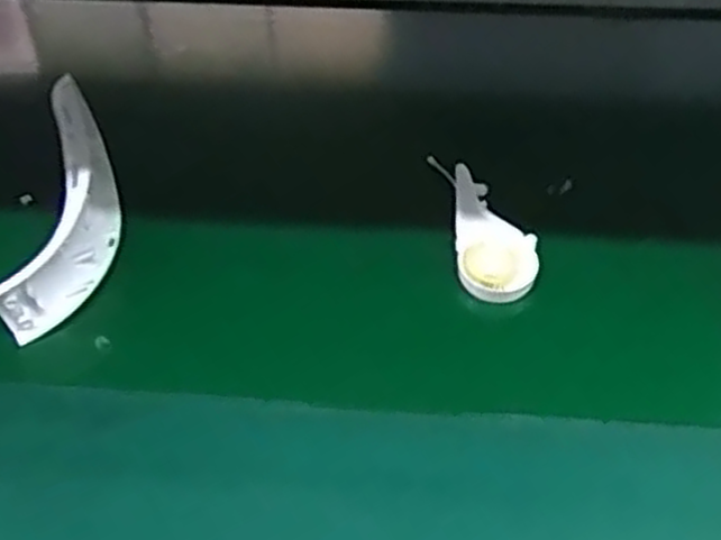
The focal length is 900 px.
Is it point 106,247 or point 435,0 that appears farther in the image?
point 435,0

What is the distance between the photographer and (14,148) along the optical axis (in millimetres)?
1577

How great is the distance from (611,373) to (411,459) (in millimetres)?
146

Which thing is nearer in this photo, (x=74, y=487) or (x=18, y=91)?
(x=74, y=487)

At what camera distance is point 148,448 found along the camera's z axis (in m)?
0.439

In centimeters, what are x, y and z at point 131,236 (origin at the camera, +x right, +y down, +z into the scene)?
(-14.2, -2.1, 55.8)

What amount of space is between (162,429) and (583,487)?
0.204 m

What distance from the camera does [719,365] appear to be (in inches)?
19.71

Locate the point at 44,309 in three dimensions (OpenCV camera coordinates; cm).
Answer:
(-17.7, 2.2, 50.6)

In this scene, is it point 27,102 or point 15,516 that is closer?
point 15,516

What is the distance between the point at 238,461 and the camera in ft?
1.418

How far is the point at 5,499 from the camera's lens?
0.431 metres

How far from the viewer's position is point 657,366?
1.657ft

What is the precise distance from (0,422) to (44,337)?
7.4 centimetres

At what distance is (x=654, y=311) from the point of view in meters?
0.502

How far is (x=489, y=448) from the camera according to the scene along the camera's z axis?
1.396 ft

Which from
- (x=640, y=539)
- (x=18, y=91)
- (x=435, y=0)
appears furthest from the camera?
(x=18, y=91)

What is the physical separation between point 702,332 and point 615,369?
0.169 feet

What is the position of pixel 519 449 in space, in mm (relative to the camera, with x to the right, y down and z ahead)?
(75, 85, 425)

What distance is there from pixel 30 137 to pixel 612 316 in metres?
1.299

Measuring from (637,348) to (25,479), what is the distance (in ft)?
1.078

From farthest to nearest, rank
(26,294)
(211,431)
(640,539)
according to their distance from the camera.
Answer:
(26,294)
(211,431)
(640,539)

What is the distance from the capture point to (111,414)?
452 mm
